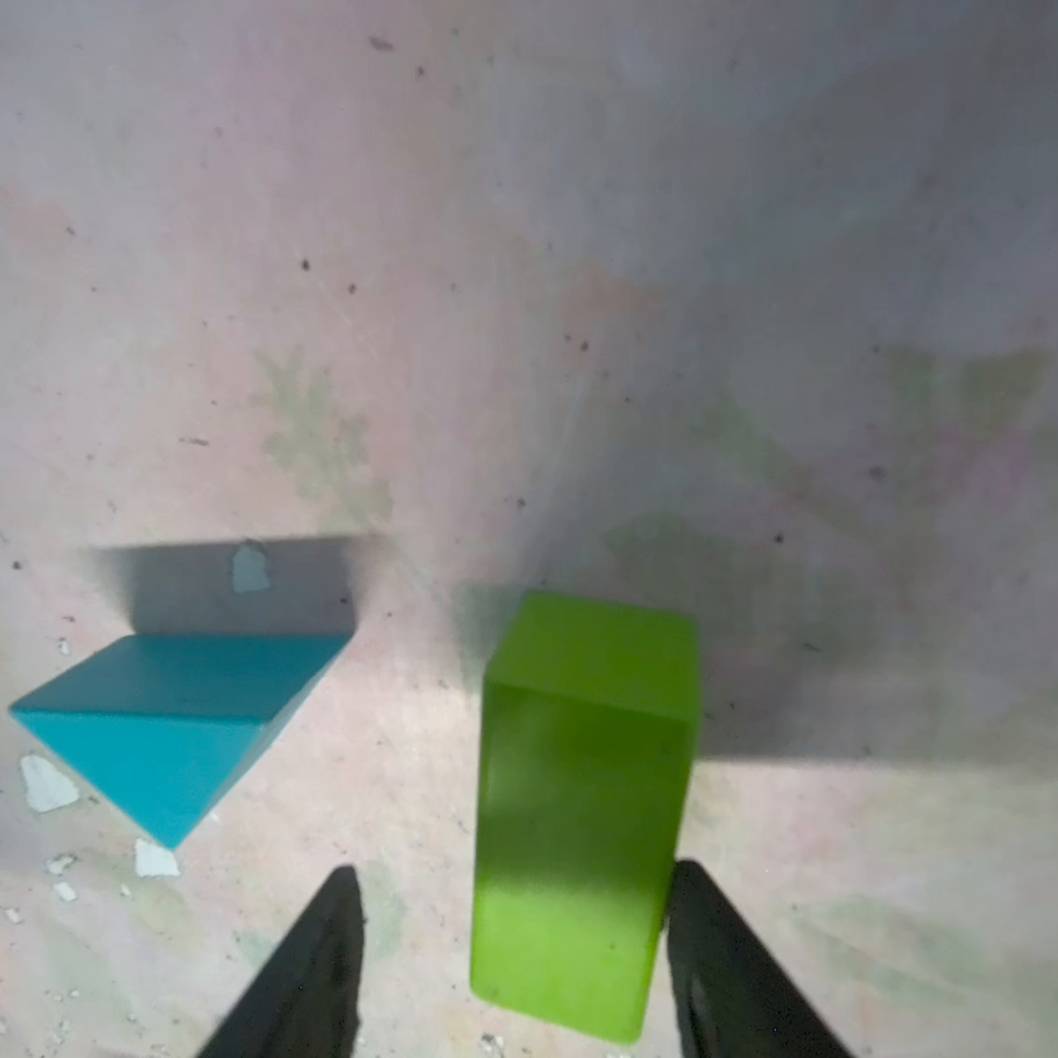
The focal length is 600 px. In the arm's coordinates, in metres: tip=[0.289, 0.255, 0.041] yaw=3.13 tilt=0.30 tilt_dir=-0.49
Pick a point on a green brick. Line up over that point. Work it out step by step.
Green brick: at (585, 807)
Spot straight below the gripper: (499, 879)
Offset right in the picture ~ 0.013 m
Offset up in the picture ~ 0.020 m
Picture right, in the arm's axes = (cos(yaw), sin(yaw)) = (cos(3.13), sin(3.13)) = (-1.000, 0.012)
Picture up, in the arm's axes = (-sin(yaw), cos(yaw)) = (-0.012, -1.000)
Move = offset right * picture right + offset up * picture up = 0.013 * (-1.000, 0.012) + 0.020 * (-0.012, -1.000) = (-0.013, -0.020) m
Target = tip + move = (0.289, 0.255) + (-0.013, -0.020) = (0.276, 0.235) m
Distance to move = sqrt((-0.013)**2 + (-0.020)**2) = 0.024 m
Lined up before the move (within 0.02 m)? 0.024 >= 0.02, so no
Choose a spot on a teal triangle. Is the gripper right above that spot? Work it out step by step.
Teal triangle: at (179, 725)
Spot straight below the gripper: (499, 879)
Offset right in the picture ~ -0.055 m
Offset up in the picture ~ 0.018 m
Picture right, in the arm's axes = (cos(yaw), sin(yaw)) = (cos(3.13), sin(3.13)) = (-1.000, 0.012)
Picture up, in the arm's axes = (-sin(yaw), cos(yaw)) = (-0.012, -1.000)
Move = offset right * picture right + offset up * picture up = -0.055 * (-1.000, 0.012) + 0.018 * (-0.012, -1.000) = (0.055, -0.019) m
Target = tip + move = (0.289, 0.255) + (0.055, -0.019) = (0.344, 0.236) m
Distance to move = sqrt(0.055**2 + (-0.019)**2) = 0.058 m
Lined up (within 0.02 m)? 0.058 >= 0.02, so no
